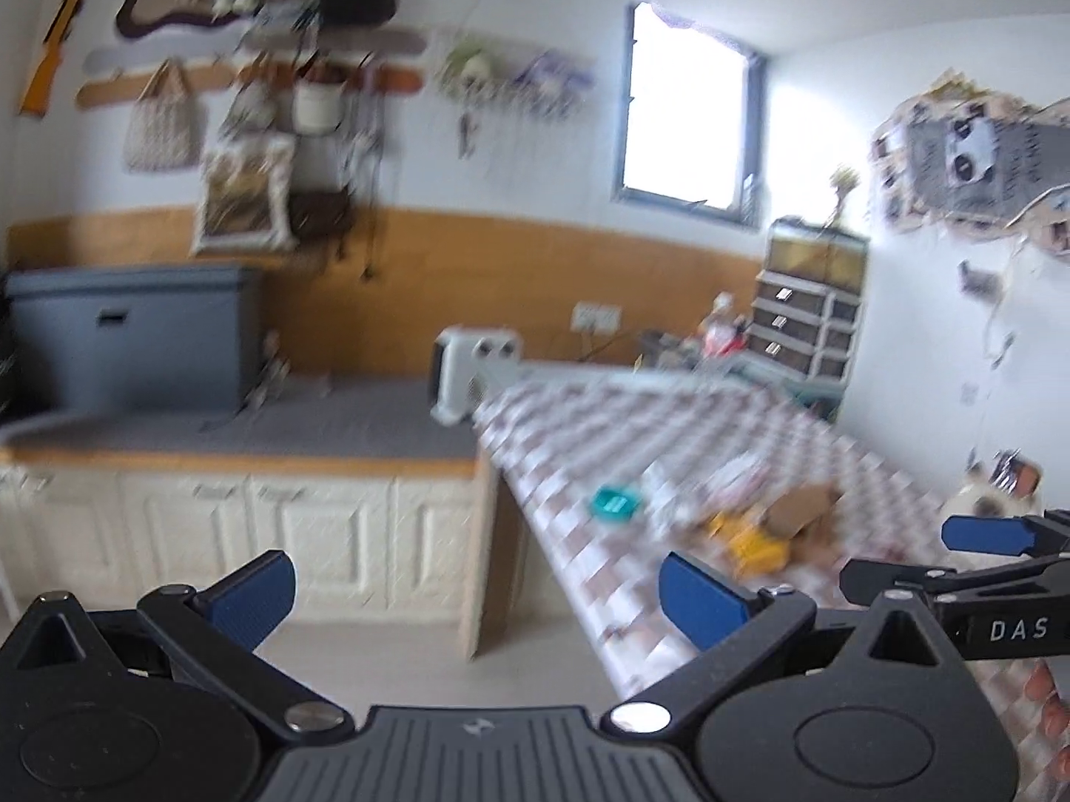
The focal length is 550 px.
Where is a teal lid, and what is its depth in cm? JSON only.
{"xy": [616, 503], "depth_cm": 57.7}
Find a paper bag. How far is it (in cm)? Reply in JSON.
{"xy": [800, 505], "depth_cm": 52.4}
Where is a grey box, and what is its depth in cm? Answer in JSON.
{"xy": [131, 339], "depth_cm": 118.7}
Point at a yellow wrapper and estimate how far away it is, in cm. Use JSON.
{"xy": [748, 541], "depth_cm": 47.2}
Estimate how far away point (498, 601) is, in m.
1.340
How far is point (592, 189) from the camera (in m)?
1.650
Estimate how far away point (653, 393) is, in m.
0.990
